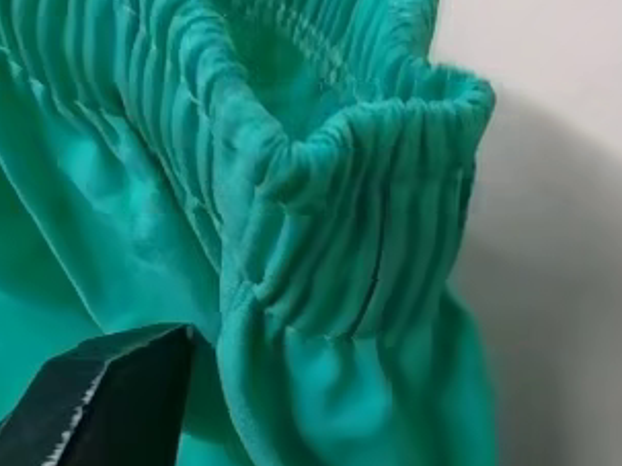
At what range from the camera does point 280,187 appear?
0.074m

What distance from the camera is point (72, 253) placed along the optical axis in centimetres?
13.0

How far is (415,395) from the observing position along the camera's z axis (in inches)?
3.64

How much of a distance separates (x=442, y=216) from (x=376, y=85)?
0.025m

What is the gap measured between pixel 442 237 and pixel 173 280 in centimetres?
4.2

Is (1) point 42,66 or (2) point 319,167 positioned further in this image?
(1) point 42,66

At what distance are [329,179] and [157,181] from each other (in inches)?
1.53

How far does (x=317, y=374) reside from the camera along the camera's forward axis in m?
0.087

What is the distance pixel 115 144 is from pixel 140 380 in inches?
1.74

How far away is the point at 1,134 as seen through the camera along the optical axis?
0.123 metres

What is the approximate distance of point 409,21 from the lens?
0.327 ft

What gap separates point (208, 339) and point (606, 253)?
8.4cm

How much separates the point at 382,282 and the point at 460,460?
0.029 m

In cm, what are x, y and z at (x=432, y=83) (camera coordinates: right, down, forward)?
(1.4, -1.7, 9.1)

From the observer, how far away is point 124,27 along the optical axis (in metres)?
0.099

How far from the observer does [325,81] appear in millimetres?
120

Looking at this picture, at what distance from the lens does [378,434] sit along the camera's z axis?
0.089 m

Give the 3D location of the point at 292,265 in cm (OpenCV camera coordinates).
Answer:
(-0.2, 0.3, 8.0)

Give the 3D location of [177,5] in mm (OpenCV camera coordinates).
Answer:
(-14, -25, 93)

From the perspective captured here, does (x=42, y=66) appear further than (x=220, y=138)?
Yes
